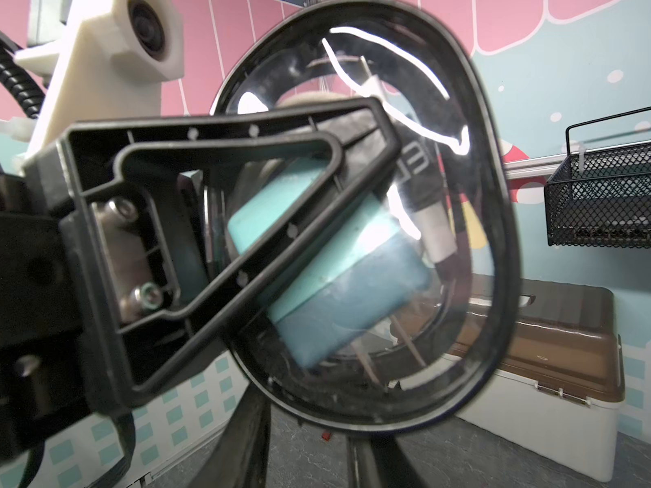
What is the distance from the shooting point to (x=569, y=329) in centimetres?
40.6

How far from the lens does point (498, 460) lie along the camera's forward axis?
0.469m

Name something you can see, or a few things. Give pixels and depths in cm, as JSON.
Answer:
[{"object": "teal adapter", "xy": [324, 271], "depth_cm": 7.0}]

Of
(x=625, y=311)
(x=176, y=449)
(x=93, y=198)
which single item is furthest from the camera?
(x=176, y=449)

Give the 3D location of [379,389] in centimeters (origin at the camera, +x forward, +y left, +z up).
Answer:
(6.8, -1.3, -3.3)

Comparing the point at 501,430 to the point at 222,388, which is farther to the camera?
the point at 222,388

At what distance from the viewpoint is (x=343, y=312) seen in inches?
2.73

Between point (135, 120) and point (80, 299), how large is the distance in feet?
0.139

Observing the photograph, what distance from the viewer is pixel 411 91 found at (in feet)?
0.234

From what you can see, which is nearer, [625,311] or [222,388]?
[625,311]

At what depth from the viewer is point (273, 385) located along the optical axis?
0.074 meters

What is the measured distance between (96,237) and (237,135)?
40mm

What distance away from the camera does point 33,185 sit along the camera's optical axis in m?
0.061

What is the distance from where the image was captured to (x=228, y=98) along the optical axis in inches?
3.21

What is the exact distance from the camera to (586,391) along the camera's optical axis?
0.397 meters

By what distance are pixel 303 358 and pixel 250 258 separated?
0.029 m

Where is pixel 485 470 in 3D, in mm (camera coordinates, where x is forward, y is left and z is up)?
(459, -247, -329)

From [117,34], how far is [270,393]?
0.389ft
